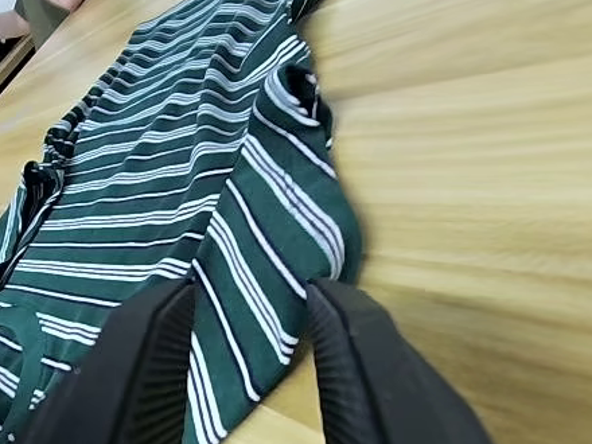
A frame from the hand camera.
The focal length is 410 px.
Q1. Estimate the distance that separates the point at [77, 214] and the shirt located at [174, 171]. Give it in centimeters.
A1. 10.0

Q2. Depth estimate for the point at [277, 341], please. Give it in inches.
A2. 5.2

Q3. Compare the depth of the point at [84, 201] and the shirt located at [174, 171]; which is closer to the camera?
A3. shirt located at [174, 171]

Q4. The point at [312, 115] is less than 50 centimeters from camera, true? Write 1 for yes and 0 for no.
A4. 1

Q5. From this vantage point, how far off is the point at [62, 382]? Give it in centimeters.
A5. 5.9

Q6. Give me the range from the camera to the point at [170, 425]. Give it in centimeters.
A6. 6.9

